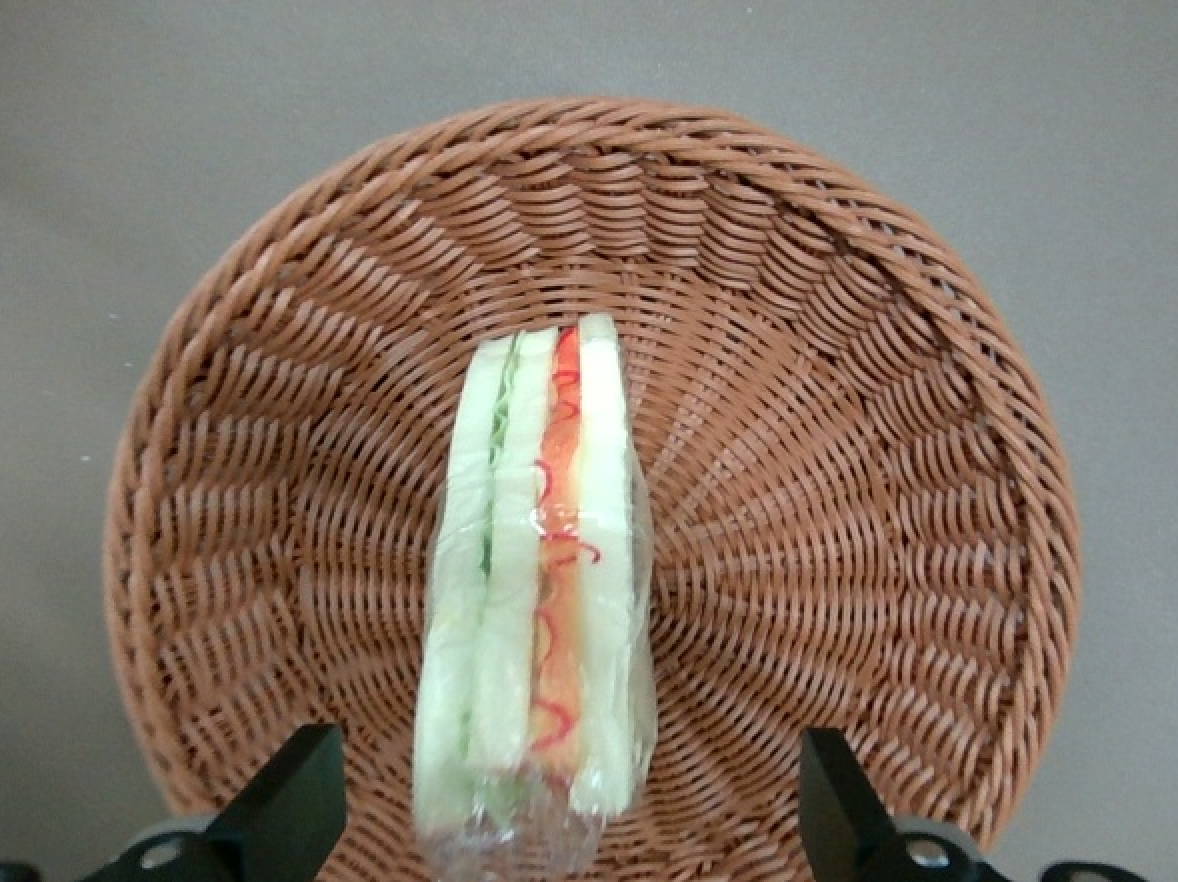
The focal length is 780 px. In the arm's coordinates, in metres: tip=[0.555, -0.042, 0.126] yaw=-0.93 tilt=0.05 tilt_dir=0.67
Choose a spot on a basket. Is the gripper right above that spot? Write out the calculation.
Basket: pixel (871, 519)
Spot straight below the gripper: (578, 734)
Error right in the image: about 0.095 m
Error up in the image: about 0.029 m
Image right, in the arm's axes = (cos(yaw), sin(yaw)) = (cos(-0.93), sin(-0.93)) = (0.598, -0.802)
Image up, in the arm's axes = (-sin(yaw), cos(yaw)) = (0.802, 0.598)
Move = error right * image right + error up * image up = 0.095 * (0.598, -0.802) + 0.029 * (0.802, 0.598) = (0.080, -0.059) m
Goal = tip + move = (0.555, -0.042) + (0.080, -0.059) = (0.635, -0.101) m
Length of the move = sqrt(0.080^2 + (-0.059)^2) = 0.099 m
Lined up (within 0.02 m)? 0.099 >= 0.02, so no
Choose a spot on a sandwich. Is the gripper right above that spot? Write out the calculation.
Sandwich: pixel (541, 601)
Spot straight below the gripper: (578, 734)
Error right in the image: about -0.009 m
Error up in the image: about 0.026 m
Image right, in the arm's axes = (cos(yaw), sin(yaw)) = (cos(-0.93), sin(-0.93)) = (0.598, -0.802)
Image up, in the arm's axes = (-sin(yaw), cos(yaw)) = (0.802, 0.598)
Move = error right * image right + error up * image up = -0.009 * (0.598, -0.802) + 0.026 * (0.802, 0.598) = (0.015, 0.023) m
Goal = tip + move = (0.555, -0.042) + (0.015, 0.023) = (0.570, -0.019) m
Length of the move = sqrt(0.015^2 + 0.023^2) = 0.027 m
Lined up (within 0.02 m)? 0.027 >= 0.02, so no
